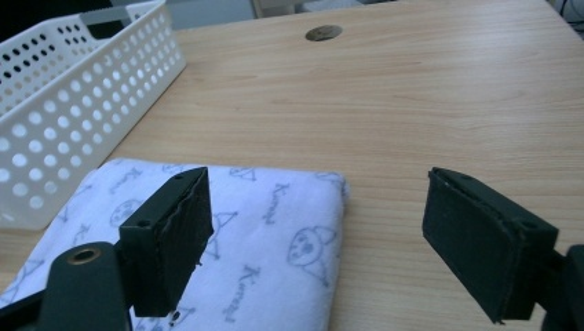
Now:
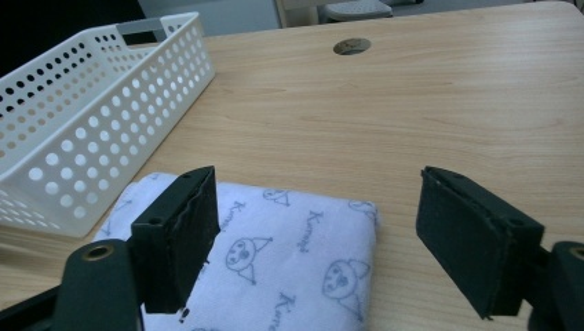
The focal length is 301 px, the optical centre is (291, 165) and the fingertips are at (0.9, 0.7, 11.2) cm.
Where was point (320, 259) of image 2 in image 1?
[286, 229]
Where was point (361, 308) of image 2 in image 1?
[327, 273]
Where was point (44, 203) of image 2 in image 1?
out of view
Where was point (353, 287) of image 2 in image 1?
[318, 253]
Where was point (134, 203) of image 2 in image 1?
[95, 188]
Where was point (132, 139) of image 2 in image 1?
[96, 127]
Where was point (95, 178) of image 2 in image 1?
[54, 167]
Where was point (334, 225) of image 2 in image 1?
[299, 195]
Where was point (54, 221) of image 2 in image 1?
[7, 212]
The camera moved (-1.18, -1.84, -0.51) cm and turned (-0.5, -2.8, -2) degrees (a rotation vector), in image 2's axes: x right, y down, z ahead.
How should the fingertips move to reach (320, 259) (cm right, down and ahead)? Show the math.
Match in image 1: (286, 229)
Lens distortion: small
With the camera's turn undone = (286, 229) rotated by (0.5, 2.8, 2) degrees = (299, 226)
Parallax in y = 226 - 259 = -33 px
Pixels from centre = 226 - 165 = 61 px
Depth = (focal length · move down - pixels from centre · move ahead) / parallax = (301 · (-1.84) - 61 · (-0.51)) / (-33) = (-553.84 - (-31.11)) / (-33) = -522.73 / (-33) = 15.8 cm
Right of the camera = (x - centre x) · depth / focal length = (320 - 291) · 15.8 / 301 = 1.5 cm
Down from the camera = (y - centre y) · depth / focal length = (259 - 165) · 15.8 / 301 = 4.9 cm
From the fingertips = (right, down, depth) - fingertips = (1.5, 4.9, 15.8) - (0.9, 0.7, 11.2) = (0.6, 4.2, 4.6) cm
Between the fingers? no
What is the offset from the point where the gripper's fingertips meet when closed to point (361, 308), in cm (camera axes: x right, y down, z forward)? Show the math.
Match in image 1: (327, 273)
Lens distortion: small
With the camera's turn undone = (327, 273) rotated by (0.5, 2.8, 2) degrees = (338, 272)
Parallax in y = 272 - 308 = -36 px
Pixels from centre = 272 - 165 = 107 px
Depth = (focal length · move down - pixels from centre · move ahead) / parallax = (301 · (-1.84) - 107 · (-0.51)) / (-36) = (-553.84 - (-54.57)) / (-36) = -499.27 / (-36) = 13.9 cm
Right of the camera = (x - centre x) · depth / focal length = (361 - 291) · 13.9 / 301 = 3.2 cm
Down from the camera = (y - centre y) · depth / focal length = (308 - 165) · 13.9 / 301 = 6.6 cm
From the fingertips = (right, down, depth) - fingertips = (3.2, 6.6, 13.9) - (0.9, 0.7, 11.2) = (2.3, 5.9, 2.7) cm
Between the fingers? no
